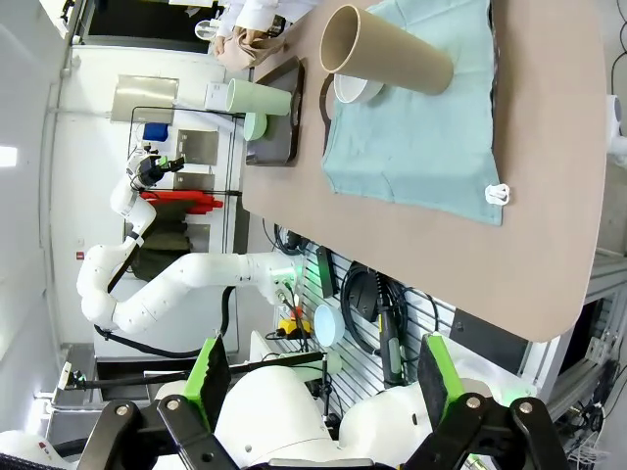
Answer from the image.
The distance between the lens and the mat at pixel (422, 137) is 1.5 ft.
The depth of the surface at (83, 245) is 12.8 ft.
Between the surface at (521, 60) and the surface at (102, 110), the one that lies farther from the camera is the surface at (102, 110).
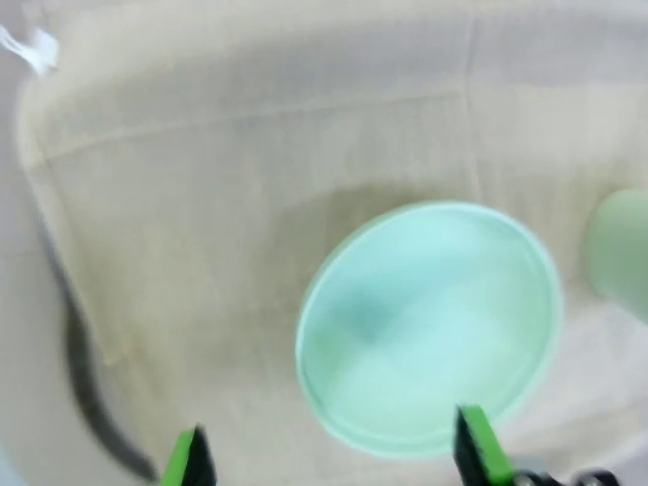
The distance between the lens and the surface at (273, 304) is 0.7 ft.
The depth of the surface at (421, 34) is 0.7 ft.
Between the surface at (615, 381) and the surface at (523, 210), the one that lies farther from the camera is the surface at (615, 381).
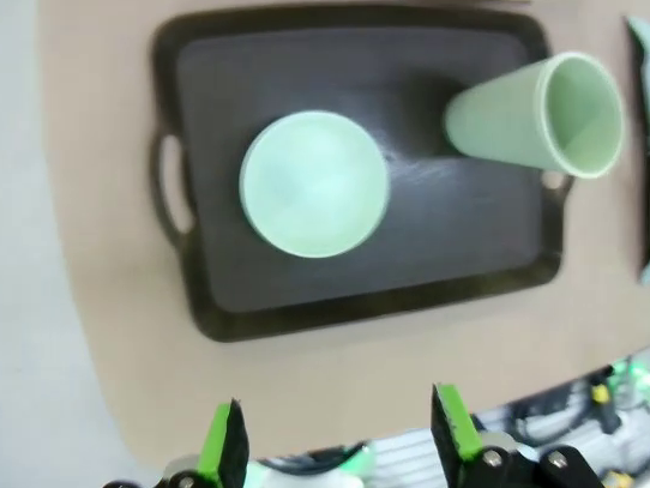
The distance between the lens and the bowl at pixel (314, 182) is 1.2 ft.
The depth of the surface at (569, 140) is 1.0 ft.
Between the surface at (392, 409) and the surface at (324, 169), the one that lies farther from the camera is the surface at (392, 409).
